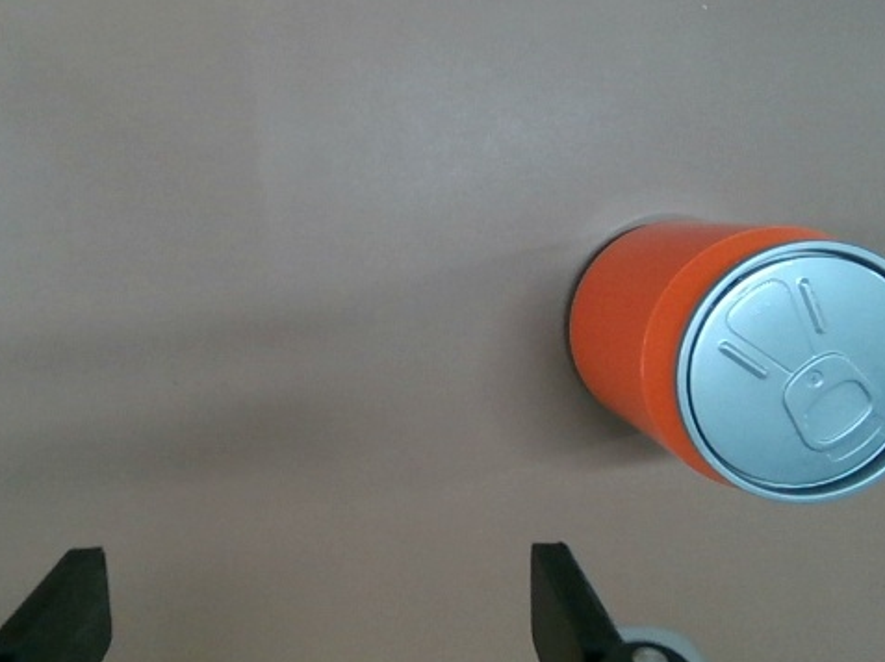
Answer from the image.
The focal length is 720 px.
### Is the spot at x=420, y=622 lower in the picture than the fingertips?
yes

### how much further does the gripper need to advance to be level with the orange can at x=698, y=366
27.3 cm

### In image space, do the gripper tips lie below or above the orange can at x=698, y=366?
below

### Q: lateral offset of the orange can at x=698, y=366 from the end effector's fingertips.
right 21.6 cm

